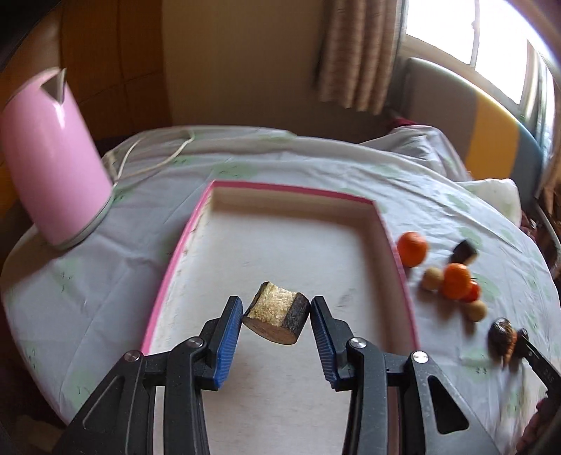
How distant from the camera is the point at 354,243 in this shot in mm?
219

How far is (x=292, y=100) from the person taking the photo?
3.323 feet

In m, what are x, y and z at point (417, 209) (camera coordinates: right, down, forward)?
(0.216, -0.053, 0.275)

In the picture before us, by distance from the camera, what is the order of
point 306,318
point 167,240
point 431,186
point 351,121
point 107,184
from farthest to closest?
point 351,121 > point 431,186 > point 107,184 > point 167,240 > point 306,318

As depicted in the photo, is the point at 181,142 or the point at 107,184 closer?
the point at 107,184

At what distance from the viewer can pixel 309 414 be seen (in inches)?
4.47

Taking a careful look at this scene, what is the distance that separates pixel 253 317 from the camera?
0.104 metres

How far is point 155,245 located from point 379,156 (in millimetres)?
391

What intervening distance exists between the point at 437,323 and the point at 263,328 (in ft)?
0.598

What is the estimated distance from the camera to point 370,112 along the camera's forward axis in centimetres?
88.7

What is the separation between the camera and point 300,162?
1.028ft

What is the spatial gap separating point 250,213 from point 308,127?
3.619ft

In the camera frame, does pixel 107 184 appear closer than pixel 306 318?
No

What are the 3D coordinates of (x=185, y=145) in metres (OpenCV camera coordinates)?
(-0.164, -0.180, 0.340)

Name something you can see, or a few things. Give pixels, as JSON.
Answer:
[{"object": "pink kettle", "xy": [53, 157]}, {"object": "pink-rimmed tray", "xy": [393, 241]}]

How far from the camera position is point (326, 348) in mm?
78

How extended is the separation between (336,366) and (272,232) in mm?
164

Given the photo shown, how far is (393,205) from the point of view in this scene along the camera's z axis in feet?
0.901
